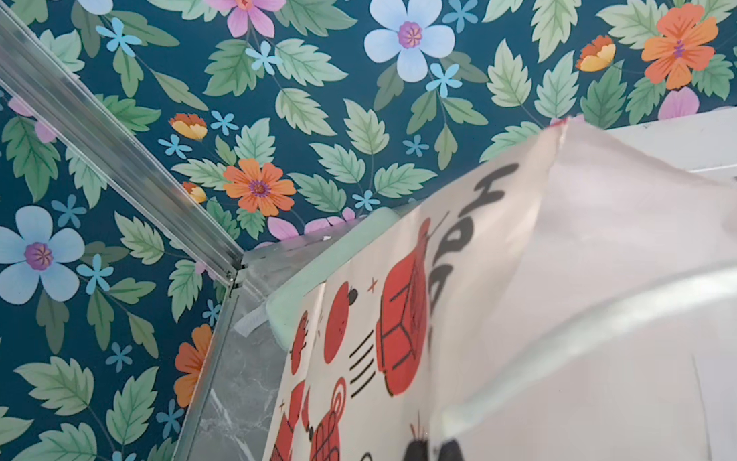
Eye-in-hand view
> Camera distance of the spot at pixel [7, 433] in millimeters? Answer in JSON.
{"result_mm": 428}
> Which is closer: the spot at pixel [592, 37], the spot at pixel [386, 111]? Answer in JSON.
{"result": "spot at pixel [592, 37]"}
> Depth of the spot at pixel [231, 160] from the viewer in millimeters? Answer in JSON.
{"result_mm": 560}
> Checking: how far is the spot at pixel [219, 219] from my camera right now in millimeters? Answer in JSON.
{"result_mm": 632}
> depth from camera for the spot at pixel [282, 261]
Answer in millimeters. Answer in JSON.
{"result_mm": 587}
